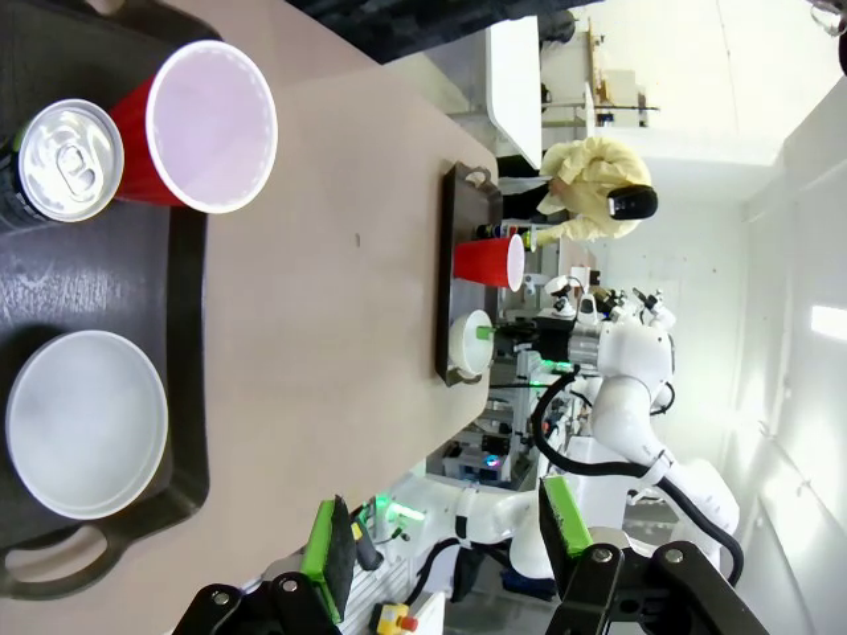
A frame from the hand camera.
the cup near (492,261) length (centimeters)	12.7
